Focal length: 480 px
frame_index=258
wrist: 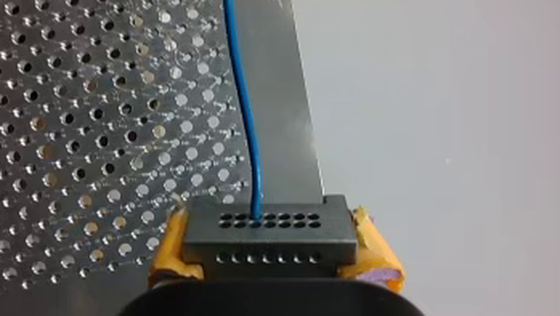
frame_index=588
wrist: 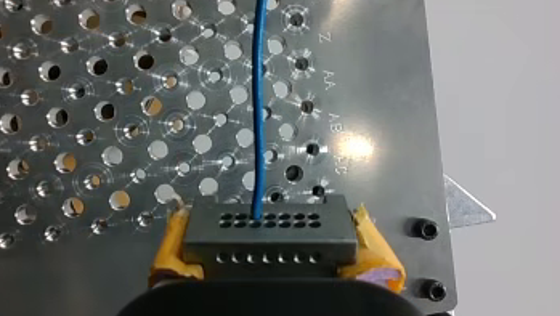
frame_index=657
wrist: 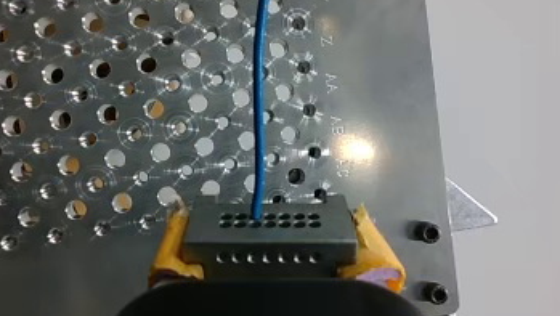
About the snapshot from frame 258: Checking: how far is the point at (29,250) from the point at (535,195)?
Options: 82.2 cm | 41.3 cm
41.3 cm
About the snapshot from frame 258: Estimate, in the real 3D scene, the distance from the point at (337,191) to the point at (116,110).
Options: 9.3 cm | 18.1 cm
18.1 cm
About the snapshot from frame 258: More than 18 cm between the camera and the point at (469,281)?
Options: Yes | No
Yes
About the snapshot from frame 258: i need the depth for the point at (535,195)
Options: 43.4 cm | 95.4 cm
43.4 cm
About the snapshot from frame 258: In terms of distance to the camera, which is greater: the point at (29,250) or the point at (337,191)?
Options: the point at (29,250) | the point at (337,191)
the point at (337,191)
